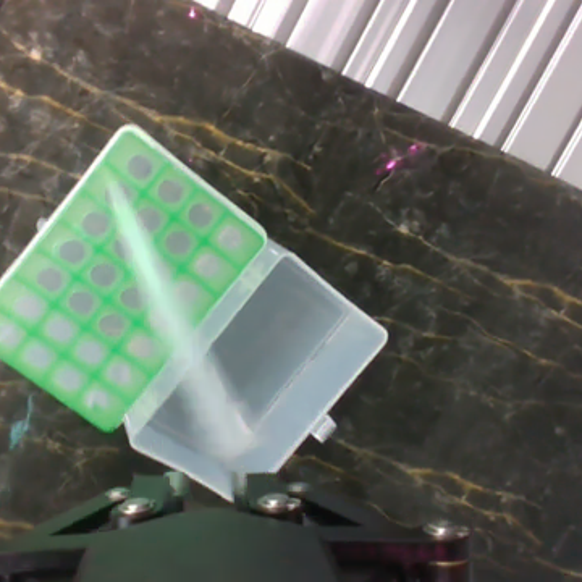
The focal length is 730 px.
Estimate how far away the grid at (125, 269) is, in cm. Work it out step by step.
Physical size ≈ 12.4 cm
Edges: (35, 382), (199, 178)
Apparent size = √((199 - 35)² + (382 - 178)²) = 262 px
Depth = focal length · physical size / apparent size = 730 · 12.4 / 262 = 34.5 cm
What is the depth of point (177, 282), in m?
0.344
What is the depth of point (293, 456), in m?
0.502
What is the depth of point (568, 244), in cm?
49.5
